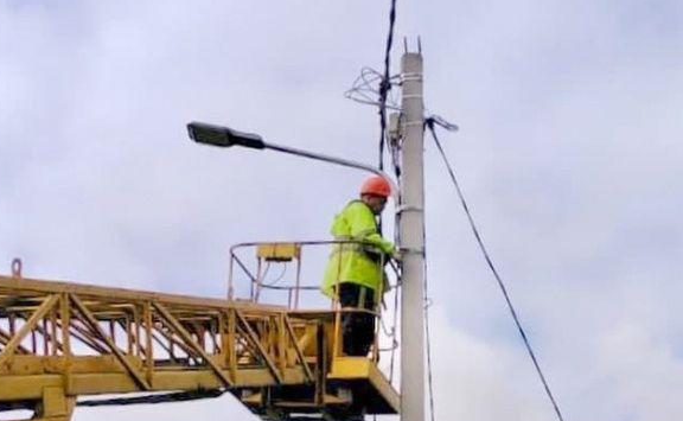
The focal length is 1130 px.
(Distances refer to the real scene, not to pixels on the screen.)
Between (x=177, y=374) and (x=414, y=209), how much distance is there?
3.34 meters

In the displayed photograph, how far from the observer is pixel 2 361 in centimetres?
842

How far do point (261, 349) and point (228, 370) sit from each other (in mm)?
527

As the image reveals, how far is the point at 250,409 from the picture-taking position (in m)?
13.3

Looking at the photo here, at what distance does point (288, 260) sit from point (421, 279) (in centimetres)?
166

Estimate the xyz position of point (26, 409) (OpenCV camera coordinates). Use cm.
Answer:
(-256, 162, 915)

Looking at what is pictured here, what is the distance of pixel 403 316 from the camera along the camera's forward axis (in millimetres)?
12022

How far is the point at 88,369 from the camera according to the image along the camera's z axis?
955cm

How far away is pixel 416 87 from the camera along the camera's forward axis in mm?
12758

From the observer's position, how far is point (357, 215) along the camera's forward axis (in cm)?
1294

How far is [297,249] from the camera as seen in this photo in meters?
12.9

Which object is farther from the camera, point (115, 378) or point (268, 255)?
point (268, 255)

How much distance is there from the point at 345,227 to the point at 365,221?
261mm

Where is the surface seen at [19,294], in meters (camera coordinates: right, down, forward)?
(-2.51, 0.66, 8.77)

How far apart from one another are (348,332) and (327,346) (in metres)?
0.29

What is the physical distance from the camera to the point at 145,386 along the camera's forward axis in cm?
1005

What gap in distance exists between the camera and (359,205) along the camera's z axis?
42.6 ft

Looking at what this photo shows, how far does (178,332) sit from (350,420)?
3639 millimetres

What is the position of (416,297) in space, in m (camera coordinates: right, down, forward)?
(0.81, 0.93, 12.09)

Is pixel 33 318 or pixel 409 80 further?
pixel 409 80

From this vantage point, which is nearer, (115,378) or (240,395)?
(115,378)
